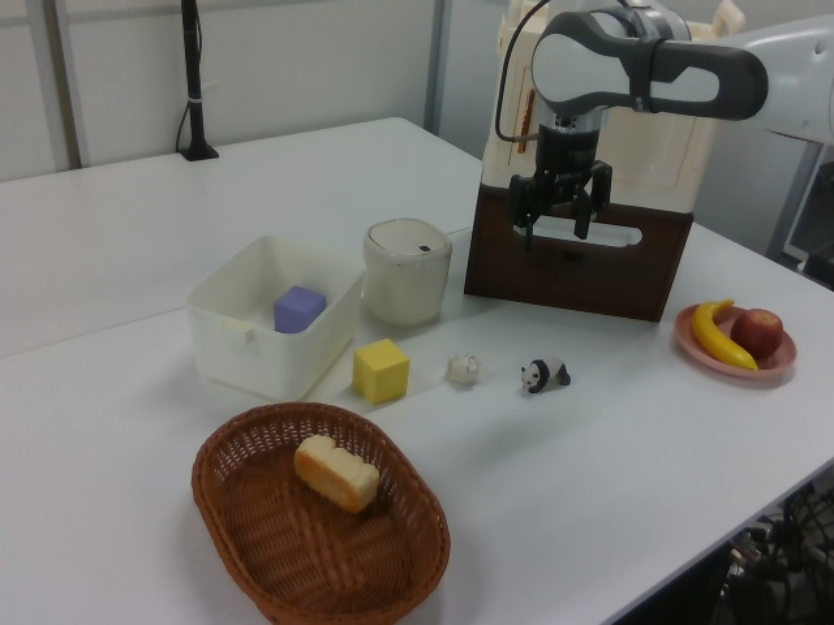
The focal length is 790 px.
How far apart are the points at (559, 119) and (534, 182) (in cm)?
9.1
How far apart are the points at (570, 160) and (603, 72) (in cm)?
21.3
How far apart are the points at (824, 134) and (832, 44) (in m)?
0.072
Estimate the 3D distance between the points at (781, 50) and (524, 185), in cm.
37.2
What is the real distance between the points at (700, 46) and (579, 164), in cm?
28.5
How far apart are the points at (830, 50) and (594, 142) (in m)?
0.350
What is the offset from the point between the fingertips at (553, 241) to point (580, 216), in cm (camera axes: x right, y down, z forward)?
3.8, -3.4, 0.5
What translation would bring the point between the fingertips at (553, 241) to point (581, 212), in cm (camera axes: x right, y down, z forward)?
3.9, -3.9, 0.1
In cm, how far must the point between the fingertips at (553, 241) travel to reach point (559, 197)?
7.3
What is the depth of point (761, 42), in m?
0.668
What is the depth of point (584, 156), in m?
0.969
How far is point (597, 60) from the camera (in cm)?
76.2
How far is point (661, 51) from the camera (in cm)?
71.3
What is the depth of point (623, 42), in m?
0.745
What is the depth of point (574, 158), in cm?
96.6
